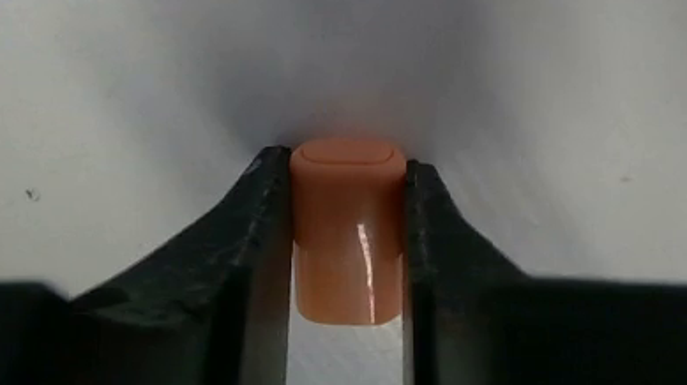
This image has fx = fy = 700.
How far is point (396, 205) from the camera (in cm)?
13.4
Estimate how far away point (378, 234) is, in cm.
13.4
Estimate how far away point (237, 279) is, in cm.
8.4
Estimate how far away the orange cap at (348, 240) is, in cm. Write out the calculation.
Actual size: about 3.8 cm
Opposite edges: (348, 136), (348, 325)
Apparent size = 325 - 136 = 189 px
Distance from the camera = focal length * actual size / apparent size = 700 * 3.8 / 189 = 14.1 cm
